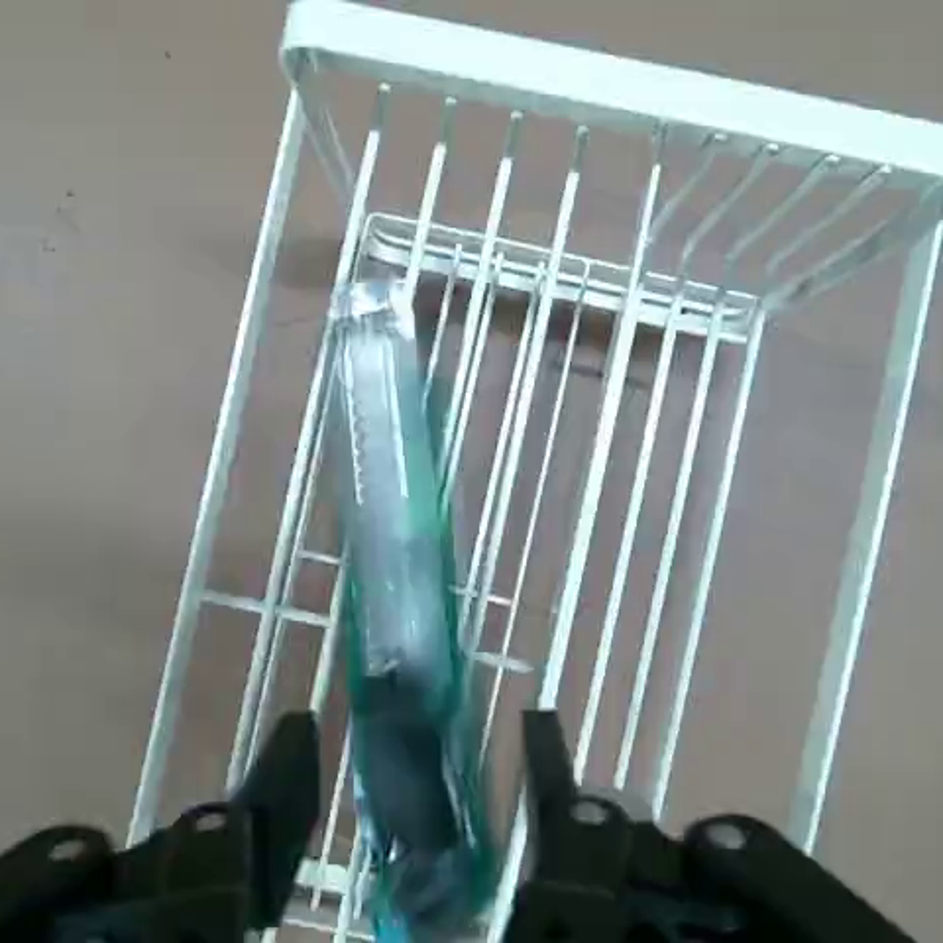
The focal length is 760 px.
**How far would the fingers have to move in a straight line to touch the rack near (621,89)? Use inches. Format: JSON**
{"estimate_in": 6.1}

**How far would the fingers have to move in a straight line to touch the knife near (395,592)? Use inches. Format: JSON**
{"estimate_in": 1.5}

